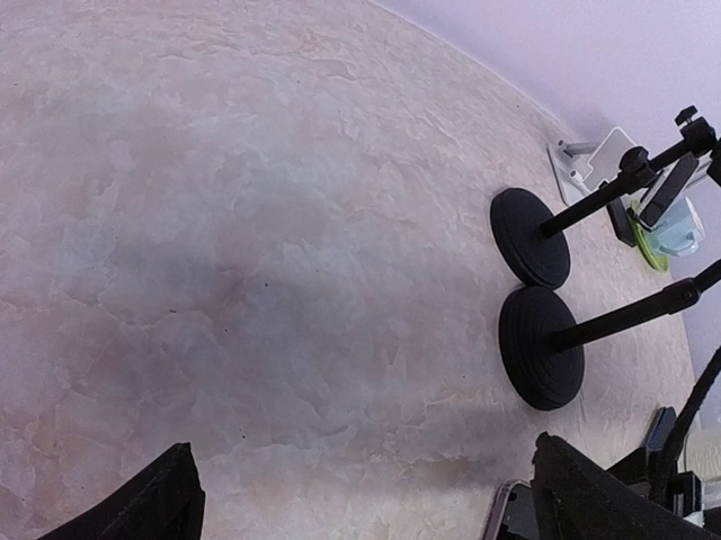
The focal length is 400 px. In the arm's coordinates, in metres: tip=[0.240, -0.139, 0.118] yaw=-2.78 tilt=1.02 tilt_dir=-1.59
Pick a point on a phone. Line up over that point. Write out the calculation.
Phone: at (512, 516)
Where the gripper would land: (253, 457)
Gap right in the image ≈ 0.176 m
Gap up in the image ≈ -0.053 m
Image right, in the arm's axes = (cos(yaw), sin(yaw)) = (cos(-2.78), sin(-2.78)) = (-0.935, -0.354)
Image up, in the arm's axes = (-sin(yaw), cos(yaw)) = (0.354, -0.935)
Move = gap right × image right + gap up × image up = 0.176 × (-0.935, -0.354) + (-0.053) × (0.354, -0.935) = (-0.183, -0.013) m
Target = tip + move = (0.240, -0.139) + (-0.183, -0.013) = (0.057, -0.152) m
Length of the move = √((-0.183)² + (-0.013)²) = 0.183 m
Lined up already (within 0.02 m)? 0.183 ≥ 0.02, so no
